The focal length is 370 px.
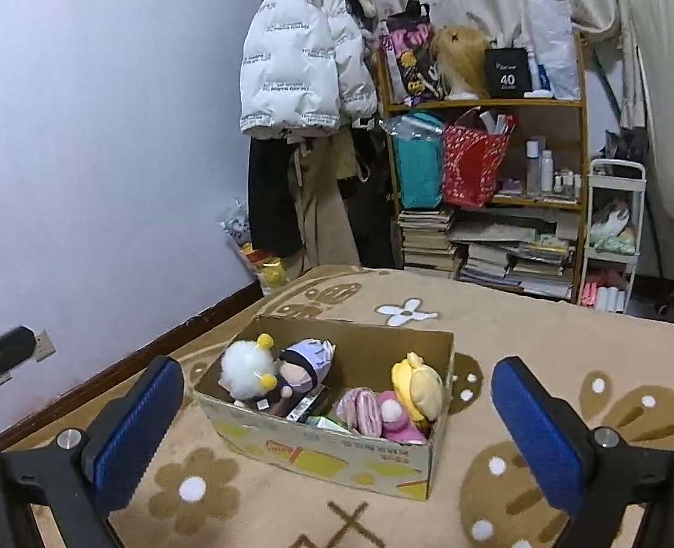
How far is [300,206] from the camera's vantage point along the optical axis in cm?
133.4

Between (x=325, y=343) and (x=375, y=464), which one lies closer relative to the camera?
(x=375, y=464)

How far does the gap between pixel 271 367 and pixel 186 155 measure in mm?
1149

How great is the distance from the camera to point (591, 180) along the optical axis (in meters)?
0.882

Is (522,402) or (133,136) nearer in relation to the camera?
(522,402)

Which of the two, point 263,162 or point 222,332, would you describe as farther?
point 263,162

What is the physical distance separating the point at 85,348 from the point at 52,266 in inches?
12.39

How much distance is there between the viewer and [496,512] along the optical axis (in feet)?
0.902

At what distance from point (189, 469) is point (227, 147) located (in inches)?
50.10

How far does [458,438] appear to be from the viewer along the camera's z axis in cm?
36.7

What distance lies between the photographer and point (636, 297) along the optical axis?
1027 mm

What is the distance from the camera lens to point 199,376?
545 millimetres

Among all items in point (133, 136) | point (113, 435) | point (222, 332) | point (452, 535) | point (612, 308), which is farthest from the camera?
point (133, 136)

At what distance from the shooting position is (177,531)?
287mm

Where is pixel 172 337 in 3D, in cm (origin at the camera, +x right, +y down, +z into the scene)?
(-64.8, 25.7, 134.5)

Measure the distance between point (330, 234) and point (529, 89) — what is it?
0.878 metres

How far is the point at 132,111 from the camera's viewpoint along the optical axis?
104.7 cm

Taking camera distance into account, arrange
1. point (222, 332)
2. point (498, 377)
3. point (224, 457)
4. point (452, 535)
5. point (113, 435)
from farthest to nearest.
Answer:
point (222, 332) > point (224, 457) > point (452, 535) > point (498, 377) > point (113, 435)

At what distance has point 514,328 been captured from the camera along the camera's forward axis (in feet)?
1.722

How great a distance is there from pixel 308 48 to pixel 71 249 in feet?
3.257

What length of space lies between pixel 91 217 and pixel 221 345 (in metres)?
0.804

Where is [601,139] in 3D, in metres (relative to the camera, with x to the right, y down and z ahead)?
(0.955, -0.467, 1.006)

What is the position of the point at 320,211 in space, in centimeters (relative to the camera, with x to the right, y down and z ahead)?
(-6.3, -23.0, 135.4)
